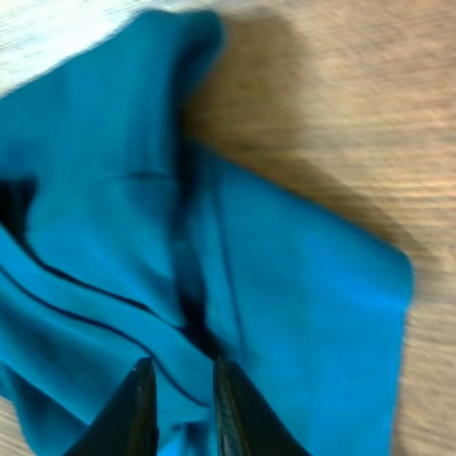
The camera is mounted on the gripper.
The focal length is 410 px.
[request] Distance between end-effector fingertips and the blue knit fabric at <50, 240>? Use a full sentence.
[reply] The gap from the gripper tips to the blue knit fabric at <50, 240> is around 100 millimetres.
